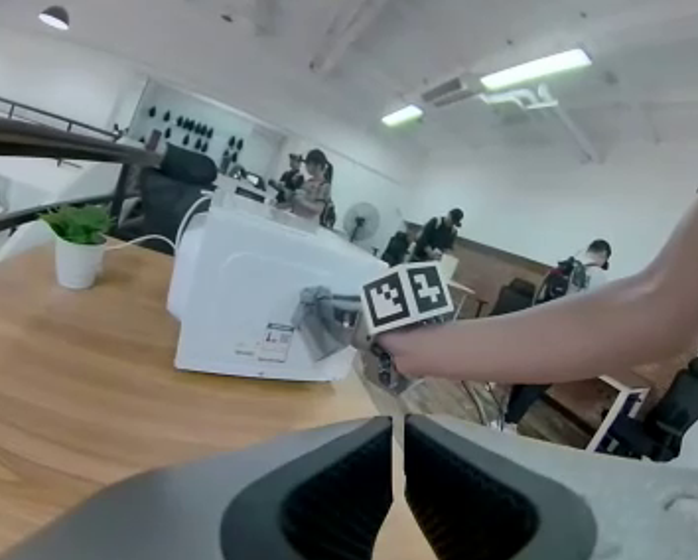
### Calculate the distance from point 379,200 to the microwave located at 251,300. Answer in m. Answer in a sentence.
The direct distance between point 379,200 and the microwave located at 251,300 works out to 5.32 m.

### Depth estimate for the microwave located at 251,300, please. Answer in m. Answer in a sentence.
Measured from the camera, the microwave located at 251,300 is 0.45 m away.

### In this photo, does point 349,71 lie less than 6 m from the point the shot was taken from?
yep

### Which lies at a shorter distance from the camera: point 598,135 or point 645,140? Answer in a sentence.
Between point 645,140 and point 598,135, the nearer to the camera turns out to be point 645,140.

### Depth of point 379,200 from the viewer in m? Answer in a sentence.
The camera depth at point 379,200 is 5.50 m.

